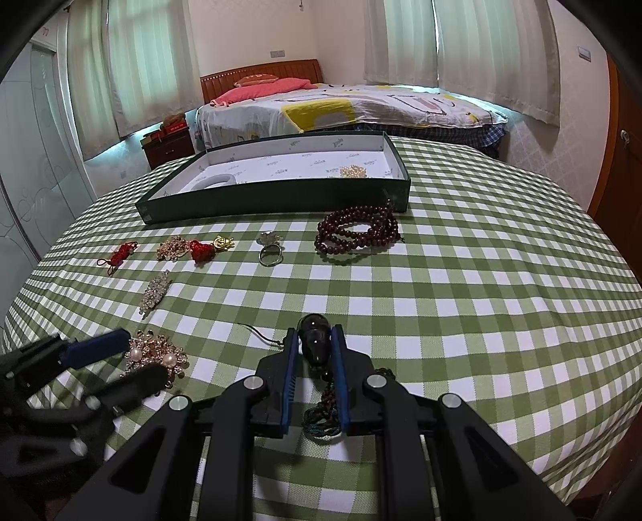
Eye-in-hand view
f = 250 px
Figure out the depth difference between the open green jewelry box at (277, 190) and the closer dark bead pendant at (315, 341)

around 11.0cm

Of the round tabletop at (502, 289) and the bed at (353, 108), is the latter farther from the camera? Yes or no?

yes

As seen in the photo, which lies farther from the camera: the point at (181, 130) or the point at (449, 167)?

the point at (181, 130)

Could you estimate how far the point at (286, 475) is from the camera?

around 8.2cm

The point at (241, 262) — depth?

around 19.1cm

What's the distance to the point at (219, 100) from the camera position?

around 167.4cm

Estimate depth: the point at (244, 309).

around 15.7cm

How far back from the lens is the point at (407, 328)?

around 13.3cm

